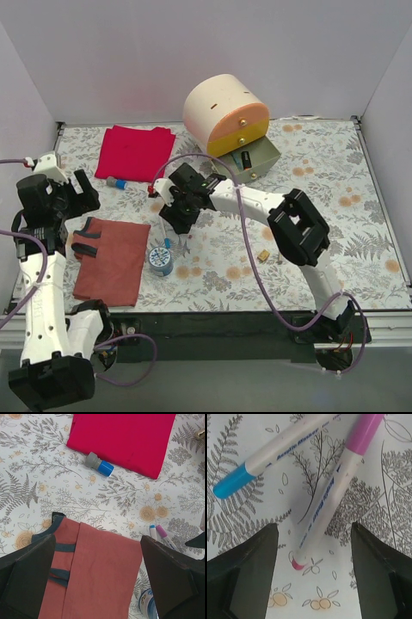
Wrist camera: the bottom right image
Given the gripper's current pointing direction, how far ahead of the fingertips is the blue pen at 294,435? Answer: 4.9 centimetres
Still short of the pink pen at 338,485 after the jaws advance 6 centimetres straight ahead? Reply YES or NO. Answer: NO
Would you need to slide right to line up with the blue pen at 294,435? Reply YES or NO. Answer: NO
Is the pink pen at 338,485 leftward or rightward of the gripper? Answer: right
